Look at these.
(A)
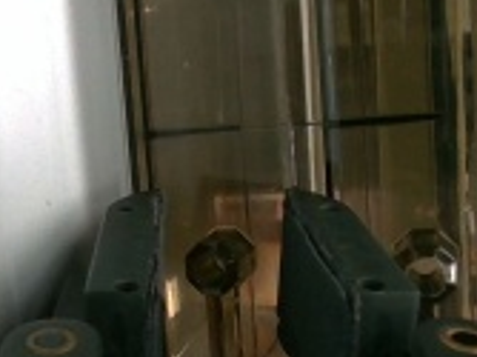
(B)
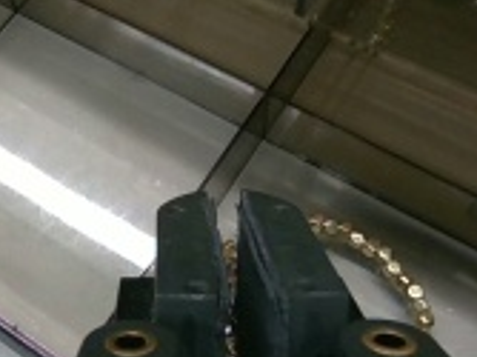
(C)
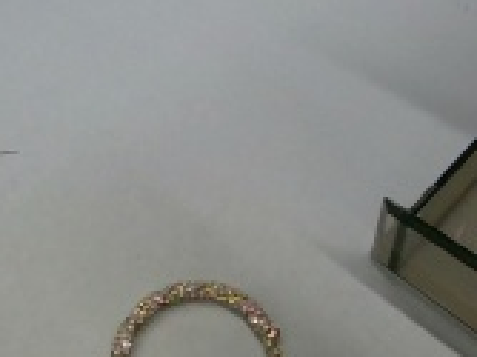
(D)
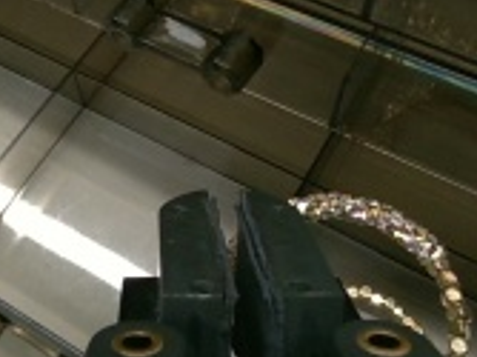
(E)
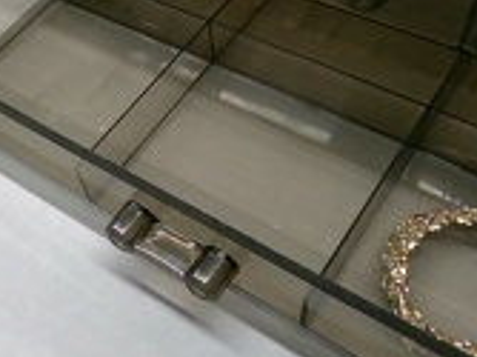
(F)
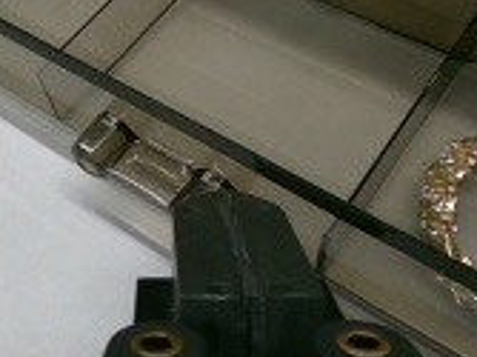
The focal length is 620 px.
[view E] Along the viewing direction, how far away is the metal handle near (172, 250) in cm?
15.4 centimeters.
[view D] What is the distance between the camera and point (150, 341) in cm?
It's about 7.1 centimeters away.
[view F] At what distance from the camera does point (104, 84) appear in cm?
That's 11.6 centimeters.
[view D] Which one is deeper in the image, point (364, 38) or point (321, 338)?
That's point (364, 38).
